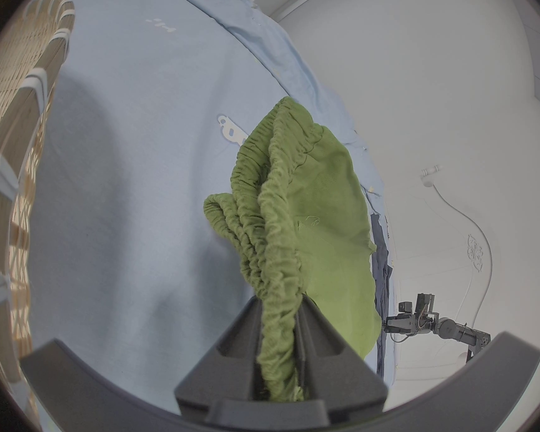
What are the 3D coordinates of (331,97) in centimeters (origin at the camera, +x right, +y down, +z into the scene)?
(23.1, -45.5, 50.5)

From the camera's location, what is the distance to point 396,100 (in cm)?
96.8

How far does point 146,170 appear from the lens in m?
0.100

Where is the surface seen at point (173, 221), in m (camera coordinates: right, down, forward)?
(-0.070, 0.005, 0.108)

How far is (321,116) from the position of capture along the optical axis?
0.409 meters

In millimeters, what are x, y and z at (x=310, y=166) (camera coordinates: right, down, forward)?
(28, -34, 106)

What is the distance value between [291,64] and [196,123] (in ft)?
1.265

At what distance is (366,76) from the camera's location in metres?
0.907

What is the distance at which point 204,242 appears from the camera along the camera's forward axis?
0.401ft

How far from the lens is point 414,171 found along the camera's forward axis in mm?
1012

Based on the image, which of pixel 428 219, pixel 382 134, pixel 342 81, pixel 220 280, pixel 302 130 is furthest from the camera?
pixel 382 134

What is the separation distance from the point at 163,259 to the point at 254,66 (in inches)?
14.86

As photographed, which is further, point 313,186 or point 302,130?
point 313,186

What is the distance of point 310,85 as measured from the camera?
0.374 m

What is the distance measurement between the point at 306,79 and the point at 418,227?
1.109 meters

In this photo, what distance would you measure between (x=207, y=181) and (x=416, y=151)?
5.703ft

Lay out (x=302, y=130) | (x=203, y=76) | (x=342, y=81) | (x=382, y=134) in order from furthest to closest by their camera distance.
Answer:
1. (x=382, y=134)
2. (x=342, y=81)
3. (x=203, y=76)
4. (x=302, y=130)

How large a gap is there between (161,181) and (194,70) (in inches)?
6.40

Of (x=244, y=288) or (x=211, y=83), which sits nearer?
(x=244, y=288)

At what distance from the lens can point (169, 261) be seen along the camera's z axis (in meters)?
0.100

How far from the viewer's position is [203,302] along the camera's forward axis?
10.7 centimetres

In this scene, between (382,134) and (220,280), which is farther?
(382,134)

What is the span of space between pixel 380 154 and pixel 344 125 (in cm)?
126.8
